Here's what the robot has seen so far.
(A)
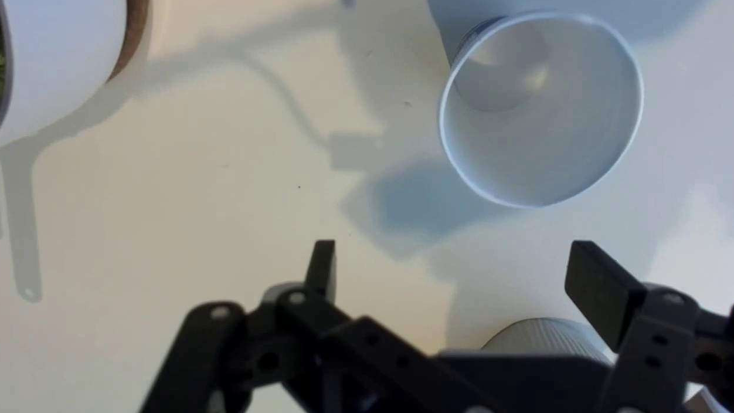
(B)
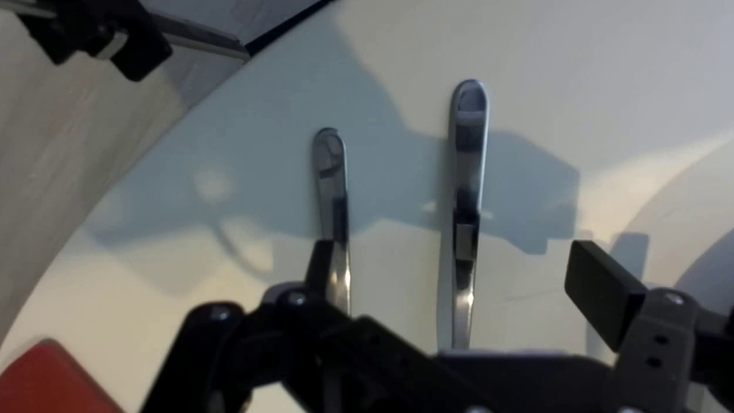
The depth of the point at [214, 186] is 18.9 cm.
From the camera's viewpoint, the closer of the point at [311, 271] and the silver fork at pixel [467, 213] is the point at [311, 271].
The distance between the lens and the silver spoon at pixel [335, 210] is 18.3 cm.
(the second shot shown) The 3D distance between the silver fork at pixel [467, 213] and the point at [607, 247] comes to 6.0 cm.
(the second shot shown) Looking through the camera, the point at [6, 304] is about 115.5 cm away.
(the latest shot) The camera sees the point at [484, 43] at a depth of 16.2 cm.
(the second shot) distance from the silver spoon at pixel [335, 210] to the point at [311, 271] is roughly 5.4 cm
